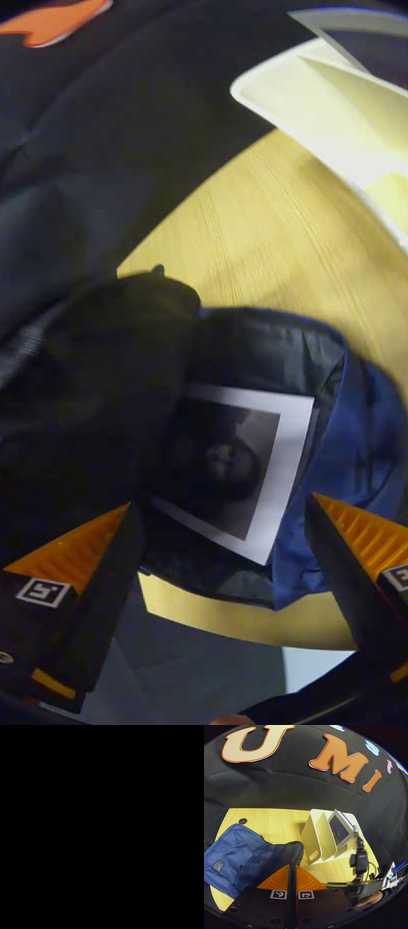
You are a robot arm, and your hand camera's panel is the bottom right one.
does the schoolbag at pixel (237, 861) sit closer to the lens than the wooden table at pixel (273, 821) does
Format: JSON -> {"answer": true}
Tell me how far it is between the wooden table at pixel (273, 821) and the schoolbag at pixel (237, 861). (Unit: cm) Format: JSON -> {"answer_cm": 36.9}
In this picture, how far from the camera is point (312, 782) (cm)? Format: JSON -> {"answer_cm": 48.5}
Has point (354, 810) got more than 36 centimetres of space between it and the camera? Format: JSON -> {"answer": true}
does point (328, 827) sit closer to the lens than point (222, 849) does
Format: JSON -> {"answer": false}
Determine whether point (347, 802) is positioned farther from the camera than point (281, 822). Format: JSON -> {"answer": true}
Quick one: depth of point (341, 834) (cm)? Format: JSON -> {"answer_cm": 38.4}
